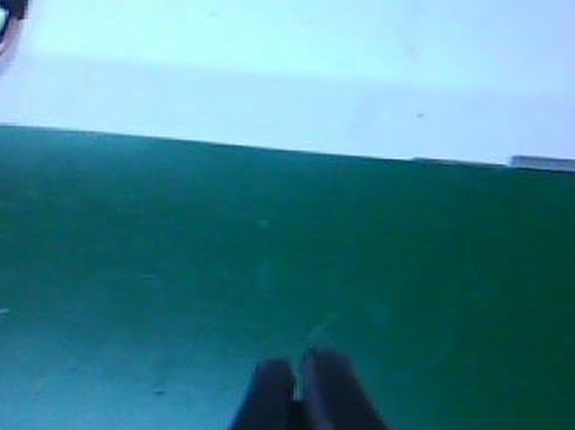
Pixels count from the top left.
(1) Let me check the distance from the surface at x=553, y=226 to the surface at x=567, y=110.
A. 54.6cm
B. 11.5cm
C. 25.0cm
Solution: B
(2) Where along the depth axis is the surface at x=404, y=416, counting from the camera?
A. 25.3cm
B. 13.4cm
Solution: A
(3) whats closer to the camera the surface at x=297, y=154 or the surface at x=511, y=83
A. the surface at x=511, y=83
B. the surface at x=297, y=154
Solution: B
